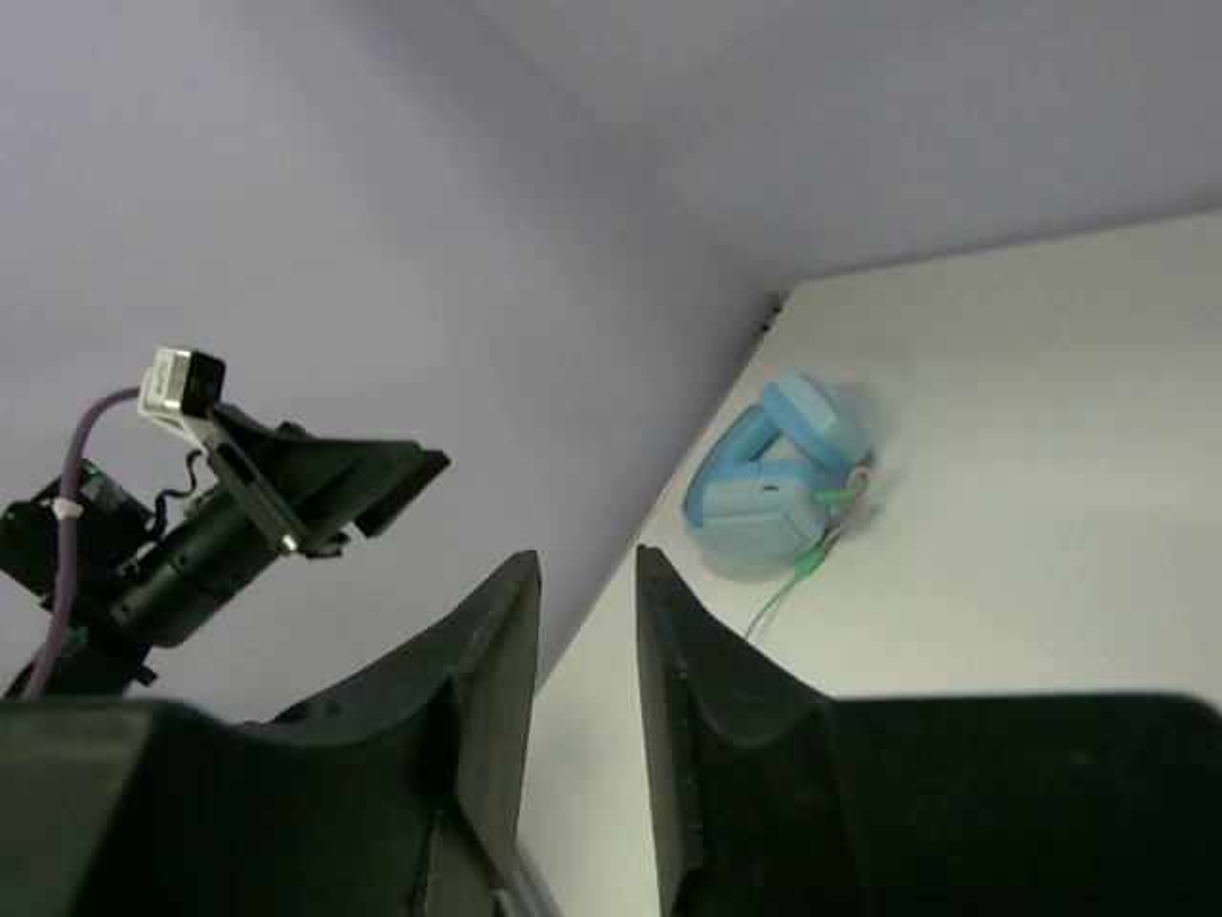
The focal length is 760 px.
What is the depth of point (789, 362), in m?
0.84
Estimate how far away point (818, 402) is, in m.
0.60
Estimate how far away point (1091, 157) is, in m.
0.55
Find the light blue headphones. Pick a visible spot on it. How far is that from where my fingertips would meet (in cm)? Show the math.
Where the fingertips would meet: at (588, 561), depth ≈ 14.9 cm
Light blue headphones: at (749, 507), depth ≈ 61.2 cm
Ahead = object depth - fingertip depth = 61.2 - 14.9 = 46.3 cm
Right of the fingertips ≈ 11.4 cm
Down from the fingertips ≈ 1.6 cm
Distance = √(ahead² + right² + down²) = √(46.3² + 11.4² + 1.6²) = 47.7 cm
